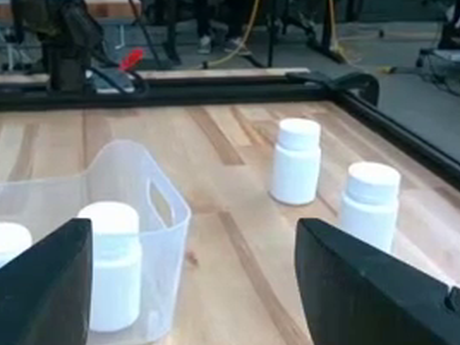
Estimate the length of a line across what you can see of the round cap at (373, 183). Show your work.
Physical size ≈ 3.6 cm
Edges: (347, 179), (399, 187)
Size in the image = √((399 - 347)² + (187 - 179)²) = 53 px
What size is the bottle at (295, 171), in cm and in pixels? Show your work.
Physical size ≈ 7.8 cm
Edges: (292, 205), (302, 119)
Size in the image = √((302 - 292)² + (205 - 119)²) = 87 px
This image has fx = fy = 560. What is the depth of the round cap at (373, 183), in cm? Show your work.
Distance from the camera = focal length × physical size / size in the image = 560 × 3.6 / 53 = 38.0 cm
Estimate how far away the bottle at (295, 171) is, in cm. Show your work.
Distance from the camera = focal length × physical size / size in the image = 560 × 7.8 / 87 = 50.2 cm
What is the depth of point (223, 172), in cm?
57.7
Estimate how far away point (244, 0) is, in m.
4.50
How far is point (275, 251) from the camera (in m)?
0.44
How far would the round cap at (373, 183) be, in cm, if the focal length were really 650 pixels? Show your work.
Distance from the camera = focal length × physical size / size in the image = 650 × 3.6 / 53 = 44.2 cm
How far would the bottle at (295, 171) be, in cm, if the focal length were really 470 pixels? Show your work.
Distance from the camera = focal length × physical size / size in the image = 470 × 7.8 / 87 = 42.1 cm
